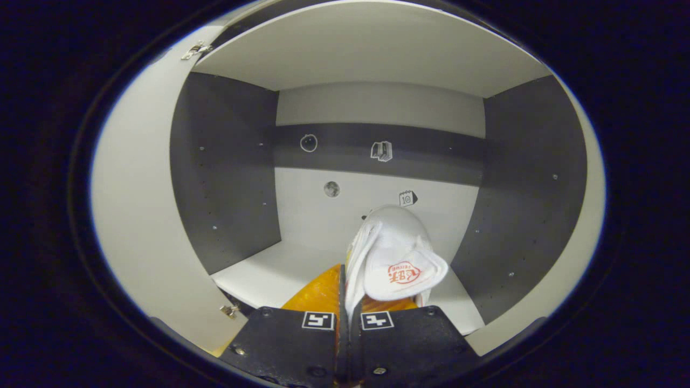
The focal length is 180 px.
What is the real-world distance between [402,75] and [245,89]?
1.048 feet

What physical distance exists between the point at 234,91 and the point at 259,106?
90 millimetres

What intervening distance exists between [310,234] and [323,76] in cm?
44.6

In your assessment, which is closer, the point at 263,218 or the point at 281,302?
the point at 281,302

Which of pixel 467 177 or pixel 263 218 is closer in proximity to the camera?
pixel 467 177

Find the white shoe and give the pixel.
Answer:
(397, 258)

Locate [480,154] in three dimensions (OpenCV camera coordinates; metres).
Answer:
(0.296, -0.109, 0.288)

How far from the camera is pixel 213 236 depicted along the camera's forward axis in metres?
0.24

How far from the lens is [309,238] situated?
0.47m

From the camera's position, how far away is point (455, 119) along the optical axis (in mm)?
283

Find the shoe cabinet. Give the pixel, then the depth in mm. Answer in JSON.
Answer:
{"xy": [226, 177], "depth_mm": 269}

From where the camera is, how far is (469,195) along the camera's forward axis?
0.32 m

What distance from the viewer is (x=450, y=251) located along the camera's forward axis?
37.3cm

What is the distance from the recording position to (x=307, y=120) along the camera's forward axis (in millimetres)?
366

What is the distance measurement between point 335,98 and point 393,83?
13.9cm

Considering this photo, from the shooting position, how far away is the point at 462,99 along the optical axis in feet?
0.85

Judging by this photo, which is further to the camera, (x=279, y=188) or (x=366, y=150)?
(x=279, y=188)

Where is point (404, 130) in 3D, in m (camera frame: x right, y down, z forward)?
(0.119, -0.160, 0.324)

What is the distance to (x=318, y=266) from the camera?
0.38 metres
